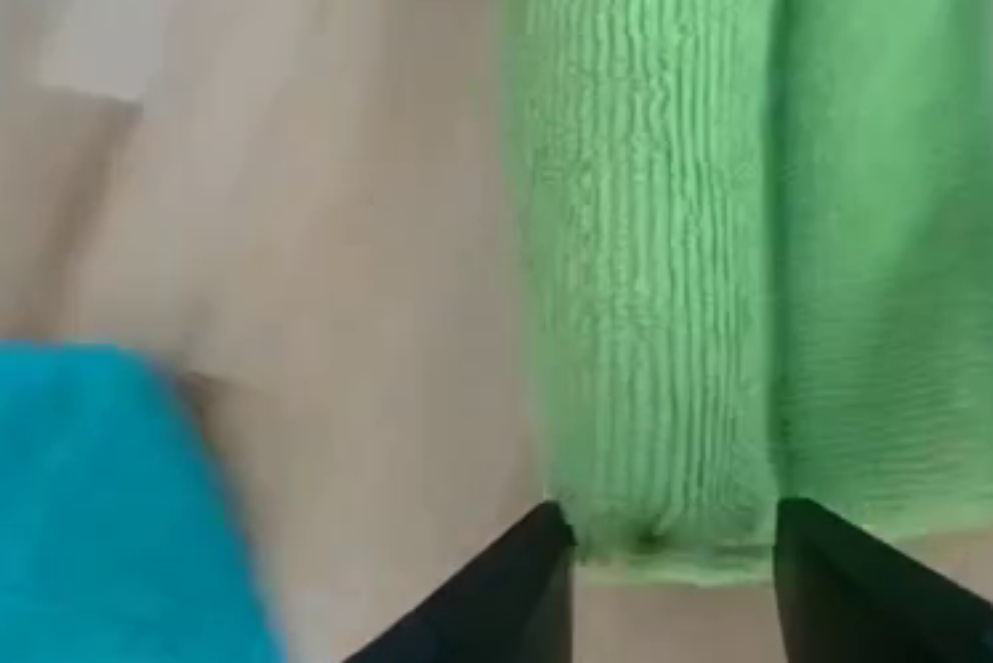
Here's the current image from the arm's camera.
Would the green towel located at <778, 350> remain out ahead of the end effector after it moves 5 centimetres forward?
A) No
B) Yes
A

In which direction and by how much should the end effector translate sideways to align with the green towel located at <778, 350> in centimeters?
1.7 centimetres right

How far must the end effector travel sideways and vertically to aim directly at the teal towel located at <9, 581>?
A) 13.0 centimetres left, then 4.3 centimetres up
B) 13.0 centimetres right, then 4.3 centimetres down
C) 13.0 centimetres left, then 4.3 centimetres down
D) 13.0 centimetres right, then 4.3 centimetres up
C

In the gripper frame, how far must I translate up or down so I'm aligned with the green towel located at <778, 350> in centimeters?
1.7 centimetres up

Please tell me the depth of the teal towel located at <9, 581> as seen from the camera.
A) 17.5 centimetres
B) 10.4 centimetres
A

